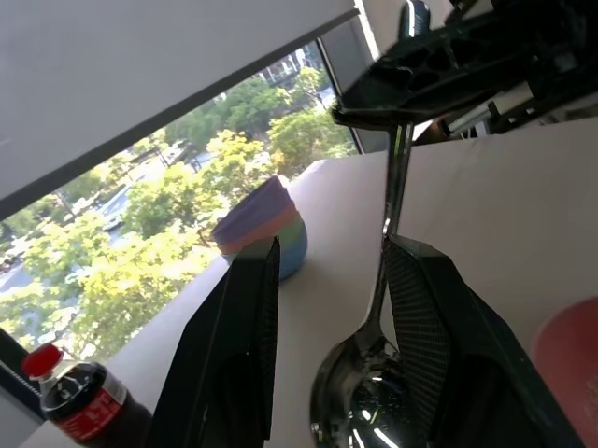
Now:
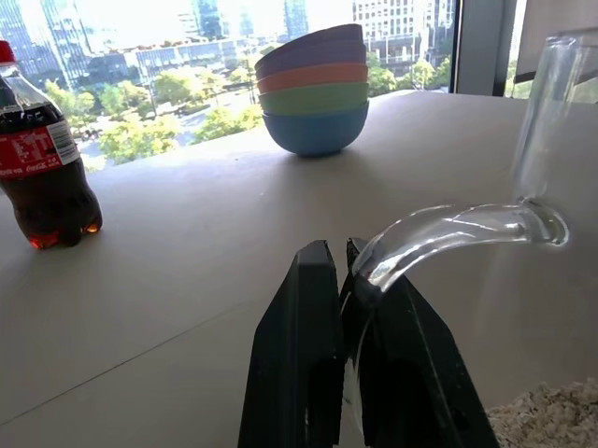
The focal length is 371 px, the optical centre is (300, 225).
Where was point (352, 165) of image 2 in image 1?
[312, 277]
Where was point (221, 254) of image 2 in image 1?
hidden
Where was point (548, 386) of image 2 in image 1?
out of view
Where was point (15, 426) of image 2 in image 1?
out of view
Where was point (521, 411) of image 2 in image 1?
out of view
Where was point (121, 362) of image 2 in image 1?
out of view
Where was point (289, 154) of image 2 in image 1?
hidden
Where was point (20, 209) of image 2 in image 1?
out of view
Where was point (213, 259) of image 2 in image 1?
hidden
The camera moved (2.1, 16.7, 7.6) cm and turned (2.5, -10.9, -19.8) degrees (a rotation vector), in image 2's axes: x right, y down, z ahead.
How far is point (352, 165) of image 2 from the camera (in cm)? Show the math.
Same point in image 1: (312, 277)
Lens distortion: small
Corrected for the turn = (312, 277) rotated by (-2.5, 10.9, 19.8) degrees = (361, 308)
Shift in y = 308 − 165 = 143 px
Pixels from centre = 308 − 225 = 83 px
Depth = (focal length × move down − pixels from centre × move ahead) ÷ shift = (371 × 16.7 − 83 × 7.6) ÷ 143 = (6195.7 − 630.8) ÷ 143 = 5564.9 ÷ 143 = 38.9 cm
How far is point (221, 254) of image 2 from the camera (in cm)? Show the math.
Same point in image 1: hidden, so can't triangulate
Depth ≈ 25.9 cm
